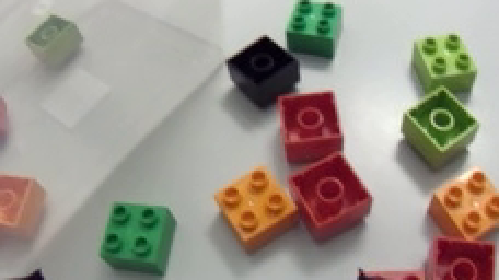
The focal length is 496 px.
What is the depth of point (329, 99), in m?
0.268
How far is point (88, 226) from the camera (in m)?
0.282
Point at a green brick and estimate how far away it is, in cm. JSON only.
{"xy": [136, 232], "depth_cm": 25.2}
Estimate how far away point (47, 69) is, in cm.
20.8
